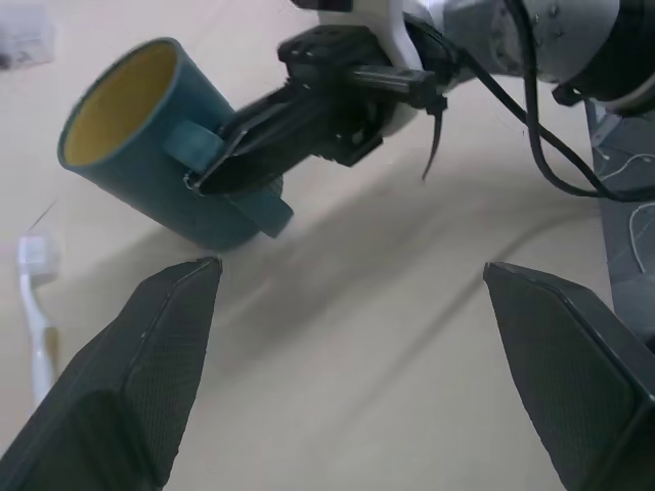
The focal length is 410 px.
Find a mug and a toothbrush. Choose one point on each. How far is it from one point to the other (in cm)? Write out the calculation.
Mug: at (154, 143), depth ≈ 17.6 cm
Toothbrush: at (36, 307), depth ≈ 26.0 cm
Offset across the image ≈ 14.2 cm
Depth offset = 26.0 - 17.6 = 8.4 cm
Total distance = √(offset across the image² + depth offset²) = √(14.2² + 8.4²) = 16.5 cm
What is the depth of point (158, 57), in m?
0.20
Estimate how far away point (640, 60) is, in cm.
21.5
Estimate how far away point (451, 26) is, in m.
0.22
